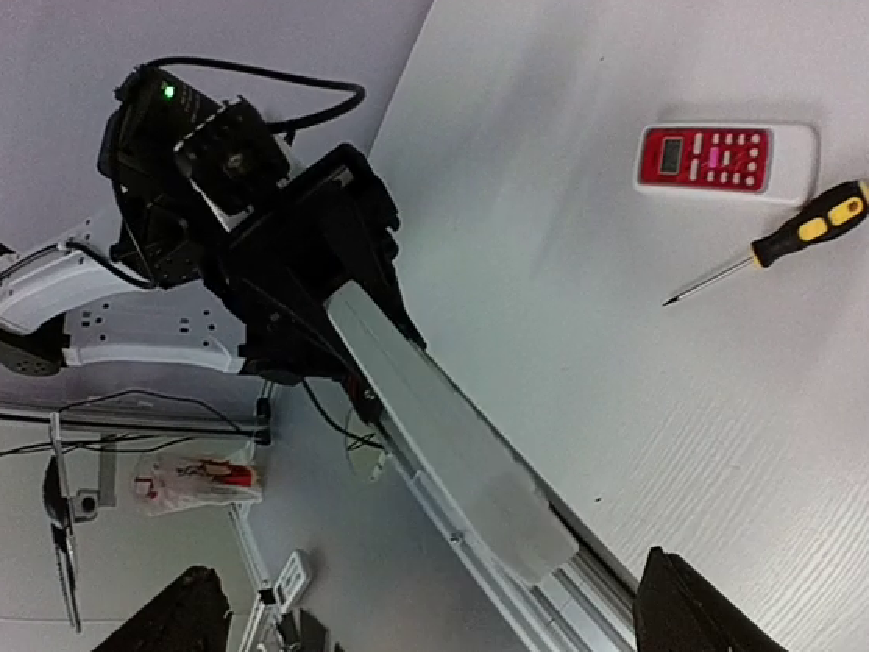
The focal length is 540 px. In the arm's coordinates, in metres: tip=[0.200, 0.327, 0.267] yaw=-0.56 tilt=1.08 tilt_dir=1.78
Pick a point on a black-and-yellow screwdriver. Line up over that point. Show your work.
Black-and-yellow screwdriver: pixel (841, 208)
Where the gripper would land: (798, 472)
Error right in the image ≈ 0.054 m
Error up in the image ≈ 0.141 m
Image right, in the arm's axes = (cos(yaw), sin(yaw)) = (cos(-0.56), sin(-0.56)) = (0.847, -0.531)
Image up, in the arm's axes = (-sin(yaw), cos(yaw)) = (0.531, 0.847)
Move = error right × image right + error up × image up = 0.054 × (0.847, -0.531) + 0.141 × (0.531, 0.847) = (0.121, 0.091) m
New position = tip + move = (0.200, 0.327) + (0.121, 0.091) = (0.321, 0.418) m
Distance to move = √(0.121² + 0.091²) = 0.151 m
Already lined up (within 0.02 m)? 0.151 ≥ 0.02, so no
